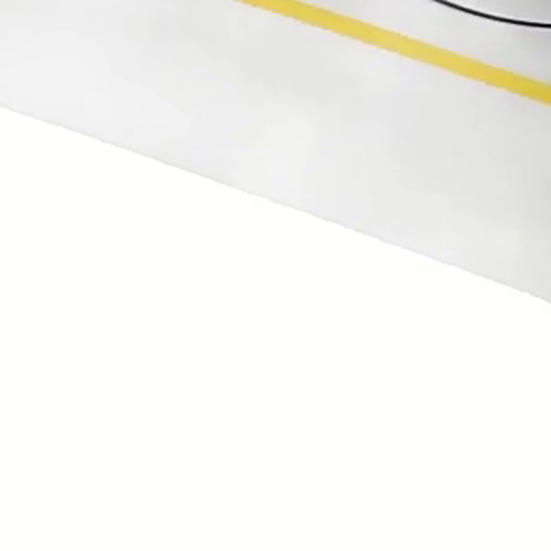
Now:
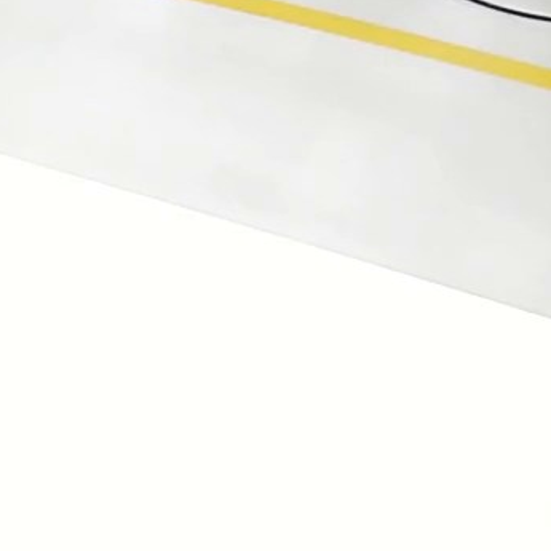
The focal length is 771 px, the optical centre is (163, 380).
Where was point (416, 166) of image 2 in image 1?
[365, 153]
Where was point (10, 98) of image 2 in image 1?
out of view
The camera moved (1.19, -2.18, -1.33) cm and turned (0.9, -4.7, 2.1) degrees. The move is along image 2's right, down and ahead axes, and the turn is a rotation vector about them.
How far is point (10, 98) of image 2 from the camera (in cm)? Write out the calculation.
In image 1: out of view, so can't triangulate
Depth ≈ 155.7 cm
